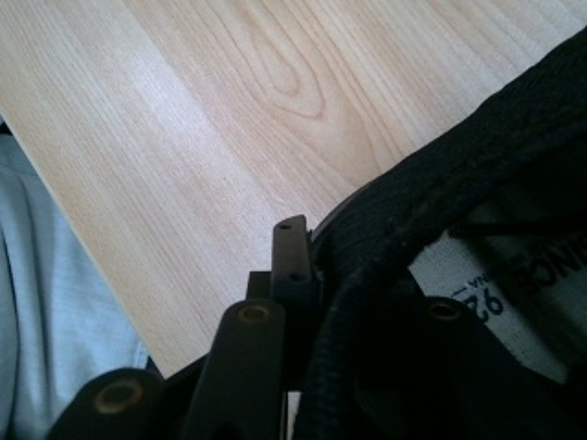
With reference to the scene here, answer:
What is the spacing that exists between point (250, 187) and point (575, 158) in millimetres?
109

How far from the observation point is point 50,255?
0.252 meters

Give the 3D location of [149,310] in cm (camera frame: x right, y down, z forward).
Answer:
(-6.2, 3.9, 17.1)

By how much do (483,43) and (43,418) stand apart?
0.303 meters

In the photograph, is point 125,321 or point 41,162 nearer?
point 41,162

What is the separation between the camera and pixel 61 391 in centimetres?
24.3

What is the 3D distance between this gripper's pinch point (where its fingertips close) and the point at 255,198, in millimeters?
55

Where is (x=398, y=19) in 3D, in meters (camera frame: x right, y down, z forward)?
(0.039, -0.074, 0.145)

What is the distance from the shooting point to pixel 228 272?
16.2 centimetres

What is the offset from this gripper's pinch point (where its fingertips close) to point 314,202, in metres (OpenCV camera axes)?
(0.000, -0.015, 0.041)

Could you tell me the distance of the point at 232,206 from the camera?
16.1 cm

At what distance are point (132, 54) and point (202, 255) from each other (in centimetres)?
9.3

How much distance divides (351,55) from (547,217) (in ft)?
0.294

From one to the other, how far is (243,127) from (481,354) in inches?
4.91

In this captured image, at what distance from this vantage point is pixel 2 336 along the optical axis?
8.86 inches

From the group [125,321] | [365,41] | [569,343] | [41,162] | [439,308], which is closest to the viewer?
[439,308]

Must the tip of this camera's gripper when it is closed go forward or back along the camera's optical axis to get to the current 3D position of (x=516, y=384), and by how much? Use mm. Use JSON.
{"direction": "back", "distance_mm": 57}

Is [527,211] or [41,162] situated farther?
[41,162]

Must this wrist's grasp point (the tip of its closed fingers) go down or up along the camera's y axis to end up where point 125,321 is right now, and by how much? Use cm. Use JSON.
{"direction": "down", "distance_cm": 5.4}

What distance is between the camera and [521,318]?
0.134 meters

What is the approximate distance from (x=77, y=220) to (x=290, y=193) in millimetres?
100

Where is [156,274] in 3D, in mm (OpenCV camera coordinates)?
(-58, 23, 170)

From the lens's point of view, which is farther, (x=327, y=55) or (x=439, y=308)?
(x=327, y=55)

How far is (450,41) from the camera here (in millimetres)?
141

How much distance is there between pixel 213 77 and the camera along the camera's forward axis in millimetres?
163

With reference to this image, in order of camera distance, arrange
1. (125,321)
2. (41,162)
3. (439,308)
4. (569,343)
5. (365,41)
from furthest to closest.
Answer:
(125,321) > (41,162) > (365,41) > (569,343) > (439,308)

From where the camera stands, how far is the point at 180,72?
6.55 inches
